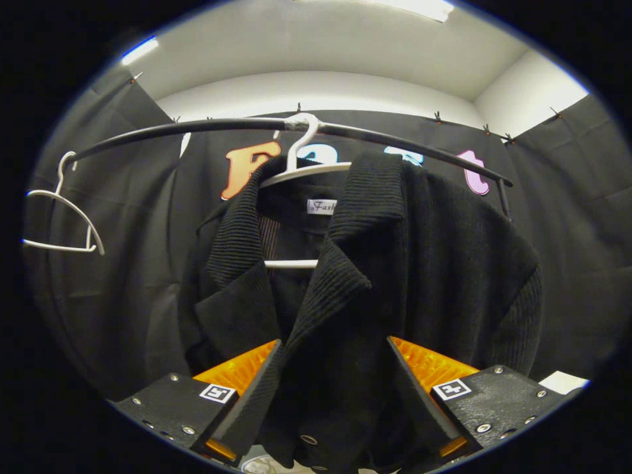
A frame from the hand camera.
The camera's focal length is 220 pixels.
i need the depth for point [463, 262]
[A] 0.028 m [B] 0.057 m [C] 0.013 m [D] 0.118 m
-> [D]
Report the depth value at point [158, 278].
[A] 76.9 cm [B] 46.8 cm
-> [A]
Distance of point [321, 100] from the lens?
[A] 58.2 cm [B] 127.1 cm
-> [B]
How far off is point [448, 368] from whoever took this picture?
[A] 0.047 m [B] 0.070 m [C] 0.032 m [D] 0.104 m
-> [B]
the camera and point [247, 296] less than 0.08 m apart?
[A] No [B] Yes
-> [A]
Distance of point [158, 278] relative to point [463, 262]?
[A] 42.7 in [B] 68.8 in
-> [A]
